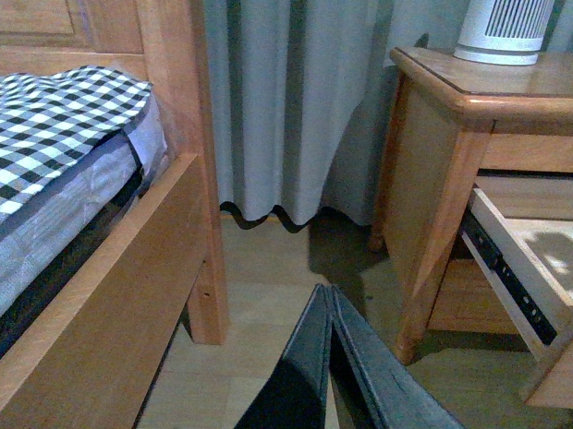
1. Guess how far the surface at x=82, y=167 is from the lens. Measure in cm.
28.8 cm.
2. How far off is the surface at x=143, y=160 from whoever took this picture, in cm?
37.7 cm.
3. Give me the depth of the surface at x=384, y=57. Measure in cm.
79.2 cm.
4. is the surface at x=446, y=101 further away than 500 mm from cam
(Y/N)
N.
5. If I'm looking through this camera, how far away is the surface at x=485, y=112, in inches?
15.8 in.
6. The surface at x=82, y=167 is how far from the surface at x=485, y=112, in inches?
15.8 in.
